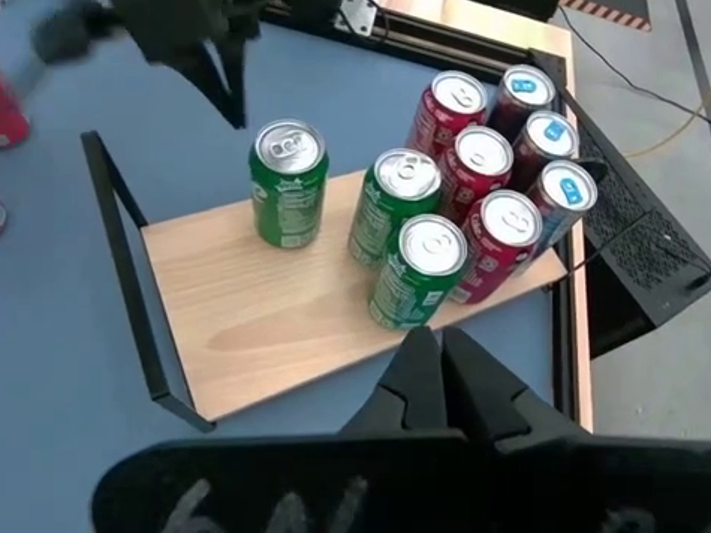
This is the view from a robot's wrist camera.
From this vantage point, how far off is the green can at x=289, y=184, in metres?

Somewhere near 0.384 metres.

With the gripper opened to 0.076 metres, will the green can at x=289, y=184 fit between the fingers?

Yes.

